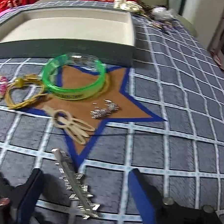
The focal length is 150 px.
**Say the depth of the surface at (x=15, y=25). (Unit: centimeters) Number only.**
28

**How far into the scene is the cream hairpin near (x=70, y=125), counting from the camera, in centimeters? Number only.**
14

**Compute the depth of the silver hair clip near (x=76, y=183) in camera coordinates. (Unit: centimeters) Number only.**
11

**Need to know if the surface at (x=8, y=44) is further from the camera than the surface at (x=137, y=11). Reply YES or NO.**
NO.

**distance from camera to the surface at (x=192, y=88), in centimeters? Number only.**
21

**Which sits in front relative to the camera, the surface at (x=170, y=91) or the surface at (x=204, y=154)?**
surface at (x=204, y=154)

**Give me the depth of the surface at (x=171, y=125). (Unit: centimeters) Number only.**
16

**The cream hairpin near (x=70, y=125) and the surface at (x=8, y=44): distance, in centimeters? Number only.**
17

